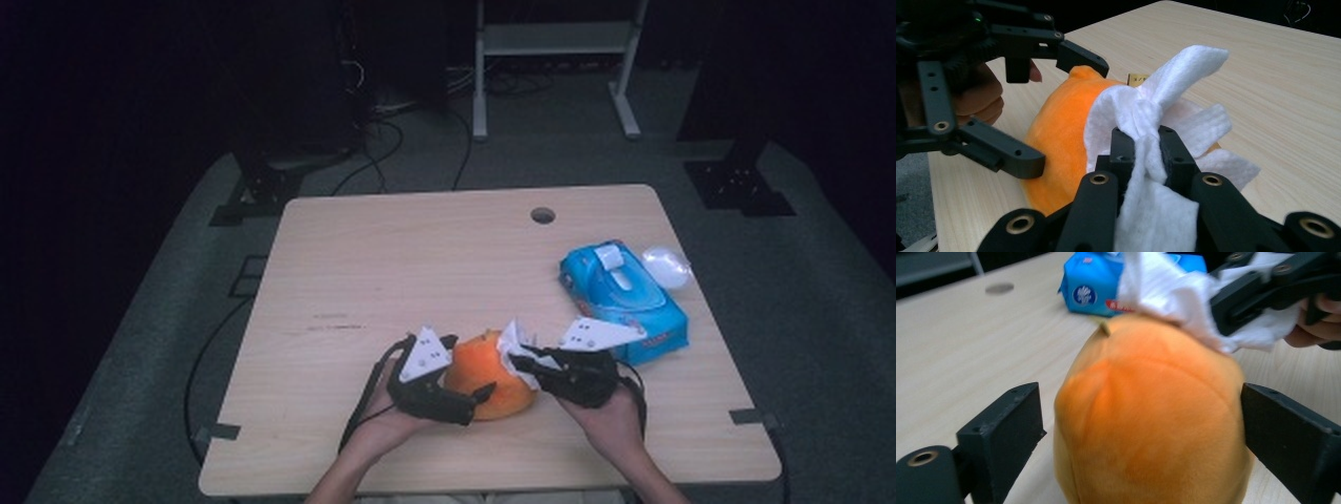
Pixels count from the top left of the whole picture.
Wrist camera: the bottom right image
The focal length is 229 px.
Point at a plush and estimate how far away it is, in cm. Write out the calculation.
Pixel: (1148, 425)
Endpoints: (1055, 409), (1240, 409)
Span in pixels = 1240 − 1055 = 185 px
True span ≈ 7.3 cm
Depth = focal length × true span / span in pixels = 229 × 7.3 / 185 = 9.0 cm
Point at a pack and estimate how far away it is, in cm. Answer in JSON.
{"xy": [1089, 288], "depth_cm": 30.9}
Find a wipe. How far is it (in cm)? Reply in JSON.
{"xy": [1169, 295], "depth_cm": 10.4}
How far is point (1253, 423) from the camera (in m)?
0.08
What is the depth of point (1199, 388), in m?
0.09
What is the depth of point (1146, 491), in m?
0.09
